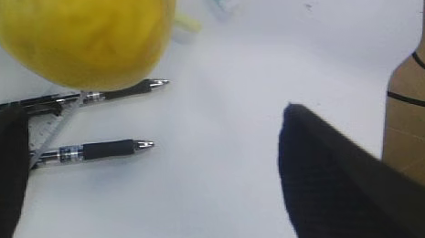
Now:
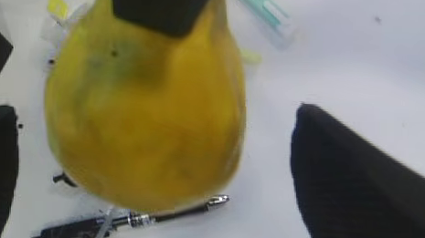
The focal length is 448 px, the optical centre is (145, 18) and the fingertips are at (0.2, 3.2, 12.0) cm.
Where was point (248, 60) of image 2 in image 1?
[188, 26]
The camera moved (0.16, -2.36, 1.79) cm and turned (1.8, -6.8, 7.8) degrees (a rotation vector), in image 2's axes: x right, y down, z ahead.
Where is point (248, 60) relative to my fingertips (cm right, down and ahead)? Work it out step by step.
Match in image 1: (188, 26)
Lens distortion: small
Corrected for the turn = (188, 26) rotated by (-1.8, 6.8, -7.8) degrees = (244, 31)
Disparity in y = 31 - 60 = -29 px
Pixels from centre = 31 - 18 = 13 px
Depth = (focal length × move down - pixels from centre × move ahead) / disparity = (448 × (-2.36) - 13 × 1.79) / (-29) = (-1057.28 - 23.27) / (-29) = -1080.55 / (-29) = 37.3 cm
Right of the camera = (x - centre x) × depth / focal length = (248 - 145) × 37.3 / 448 = 8.6 cm
Down from the camera = (y - centre y) × depth / focal length = (60 - 18) × 37.3 / 448 = 3.5 cm
Offset = (right, down, depth) - fingertips = (8.6, 3.5, 37.3) - (0.2, 3.2, 12.0) = (8.4, 0.3, 25.3) cm
Would closing now pinch that exact spot? no
